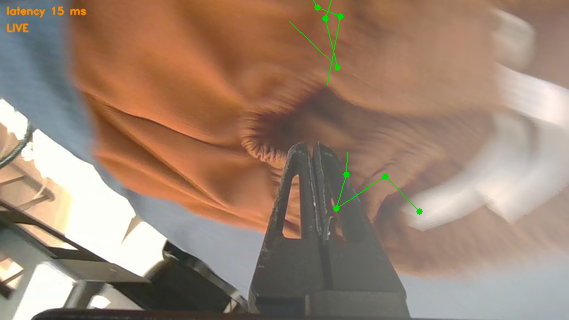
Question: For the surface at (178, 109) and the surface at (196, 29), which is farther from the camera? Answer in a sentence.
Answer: Of the surface at (178, 109) and the surface at (196, 29), the one farther from the camera is the surface at (178, 109).

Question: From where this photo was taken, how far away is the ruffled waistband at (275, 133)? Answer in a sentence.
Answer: Seen from the camera, the ruffled waistband at (275, 133) lies at a depth of 141 mm.

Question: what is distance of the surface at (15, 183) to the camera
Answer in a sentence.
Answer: From the lens, the surface at (15, 183) is about 1259 mm away.

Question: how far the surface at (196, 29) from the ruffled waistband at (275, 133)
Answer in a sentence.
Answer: The distance from the surface at (196, 29) to the ruffled waistband at (275, 133) is 60 mm.

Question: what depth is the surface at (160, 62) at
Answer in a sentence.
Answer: The surface at (160, 62) appears at a camera distance of 148 mm.

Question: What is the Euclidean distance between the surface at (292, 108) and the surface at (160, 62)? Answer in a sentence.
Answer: Measured point to point, the surface at (292, 108) and the surface at (160, 62) are 75 mm apart.

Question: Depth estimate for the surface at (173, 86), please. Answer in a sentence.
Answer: The distance between the lens and the surface at (173, 86) is 151 mm.

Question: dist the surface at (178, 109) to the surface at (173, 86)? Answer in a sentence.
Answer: In the real scene, the surface at (178, 109) and the surface at (173, 86) are separated by 12 mm, point to point.

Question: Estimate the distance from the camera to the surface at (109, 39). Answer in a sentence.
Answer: The distance between the lens and the surface at (109, 39) is 152 mm.

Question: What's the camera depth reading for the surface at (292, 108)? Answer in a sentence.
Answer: The range from the camera to the surface at (292, 108) is 131 mm.

